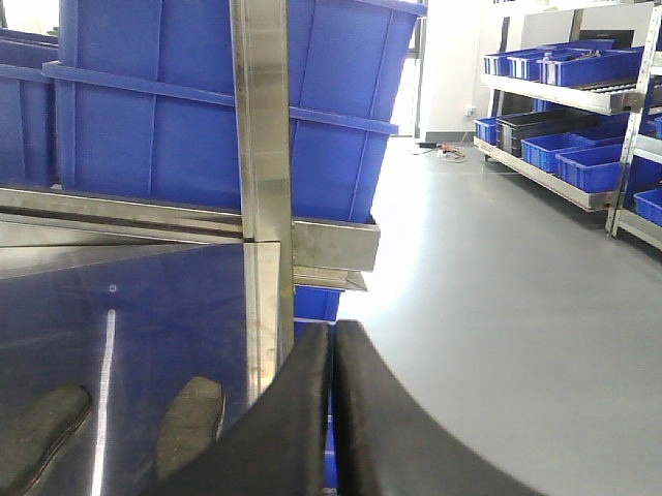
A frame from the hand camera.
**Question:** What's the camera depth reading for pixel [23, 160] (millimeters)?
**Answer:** 734 mm

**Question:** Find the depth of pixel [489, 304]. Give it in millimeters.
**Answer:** 2340 mm

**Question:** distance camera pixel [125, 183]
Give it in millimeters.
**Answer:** 718 mm

